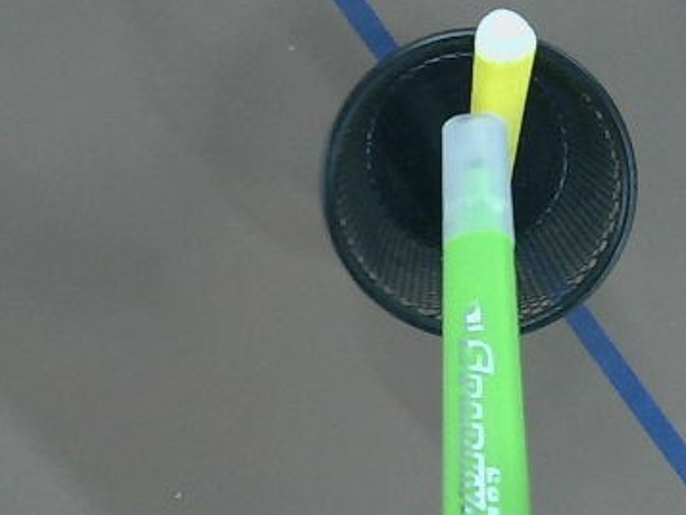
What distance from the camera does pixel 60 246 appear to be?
0.372 meters

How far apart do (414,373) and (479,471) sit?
0.210 metres

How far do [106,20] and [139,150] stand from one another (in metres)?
0.052

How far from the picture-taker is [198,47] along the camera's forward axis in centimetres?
34.8

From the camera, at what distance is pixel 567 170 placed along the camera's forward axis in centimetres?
30.3

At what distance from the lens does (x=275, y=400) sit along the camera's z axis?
0.378 m

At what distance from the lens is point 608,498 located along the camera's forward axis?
373 millimetres

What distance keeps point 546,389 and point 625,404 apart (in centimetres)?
3.3

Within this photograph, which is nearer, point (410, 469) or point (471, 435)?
point (471, 435)

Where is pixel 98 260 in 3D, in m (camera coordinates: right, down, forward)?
(-0.098, 0.001, 0.372)

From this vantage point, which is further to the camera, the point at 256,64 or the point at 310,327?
the point at 310,327

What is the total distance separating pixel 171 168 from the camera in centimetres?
36.0

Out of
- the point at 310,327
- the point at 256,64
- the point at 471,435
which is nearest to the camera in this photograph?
the point at 471,435

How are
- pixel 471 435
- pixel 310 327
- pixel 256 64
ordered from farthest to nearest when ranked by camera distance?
pixel 310 327 > pixel 256 64 > pixel 471 435

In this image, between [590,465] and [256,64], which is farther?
[590,465]

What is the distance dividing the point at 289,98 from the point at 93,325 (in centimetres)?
12.4

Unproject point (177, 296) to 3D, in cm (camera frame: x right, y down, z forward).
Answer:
(-6.7, 1.6, 37.2)

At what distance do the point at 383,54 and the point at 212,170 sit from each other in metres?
0.082

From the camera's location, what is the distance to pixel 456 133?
0.208 metres

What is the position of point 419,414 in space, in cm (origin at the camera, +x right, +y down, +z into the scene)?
(3.2, 6.5, 37.3)

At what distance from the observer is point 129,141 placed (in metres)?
0.359

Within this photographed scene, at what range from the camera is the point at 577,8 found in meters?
0.329

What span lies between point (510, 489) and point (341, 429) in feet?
0.734
